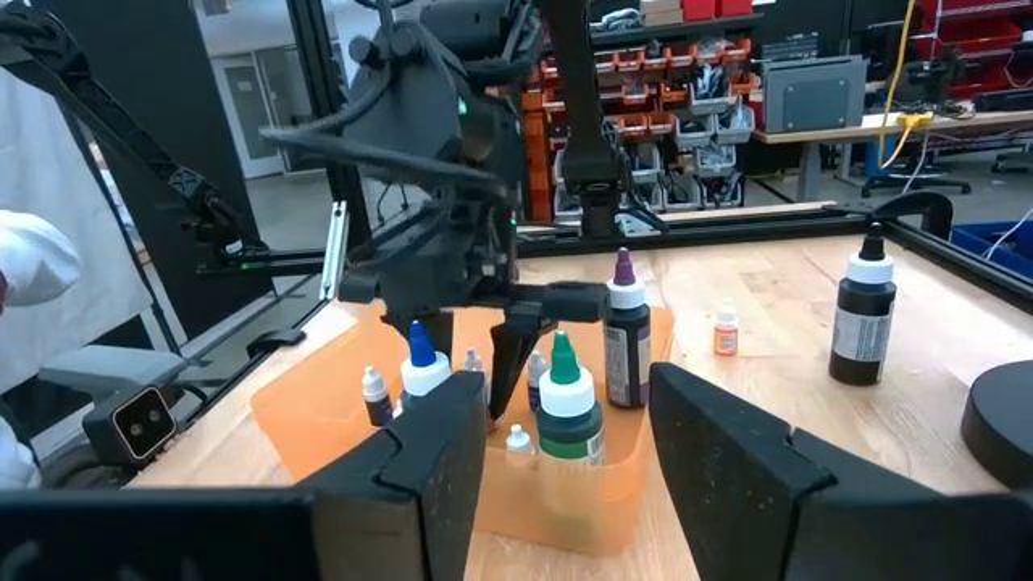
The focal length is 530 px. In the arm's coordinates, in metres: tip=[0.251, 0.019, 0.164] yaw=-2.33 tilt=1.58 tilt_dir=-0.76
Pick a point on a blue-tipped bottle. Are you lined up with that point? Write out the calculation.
Blue-tipped bottle: at (425, 368)
Spot straight below the gripper: below the image
Gap right in the image: about -0.073 m
Gap up in the image: about 0.170 m
Image right, in the arm's axes = (cos(yaw), sin(yaw)) = (cos(-2.33), sin(-2.33)) = (-0.688, -0.725)
Image up, in the arm's axes = (-sin(yaw), cos(yaw)) = (0.725, -0.688)
Move = gap right * image right + gap up * image up = -0.073 * (-0.688, -0.725) + 0.170 * (0.725, -0.688) = (0.173, -0.064) m
New position = tip + move = (0.251, 0.019) + (0.173, -0.064) = (0.424, -0.045) m
Length of the move = sqrt(0.173^2 + (-0.064)^2) = 0.184 m
Lined up (within 0.02 m)? 0.184 >= 0.02, so no
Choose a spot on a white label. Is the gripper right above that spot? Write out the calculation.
White label: at (859, 331)
Spot straight below the gripper: below the image
Gap right in the image: about 0.224 m
Gap up in the image: about 0.248 m
Image right, in the arm's axes = (cos(yaw), sin(yaw)) = (cos(-2.33), sin(-2.33)) = (-0.688, -0.725)
Image up, in the arm's axes = (-sin(yaw), cos(yaw)) = (0.725, -0.688)
Move = gap right * image right + gap up * image up = 0.224 * (-0.688, -0.725) + 0.248 * (0.725, -0.688) = (0.026, -0.333) m
New position = tip + move = (0.251, 0.019) + (0.026, -0.333) = (0.277, -0.314) m
Length of the move = sqrt(0.026^2 + (-0.333)^2) = 0.334 m
Lined up (within 0.02 m)? 0.334 >= 0.02, so no
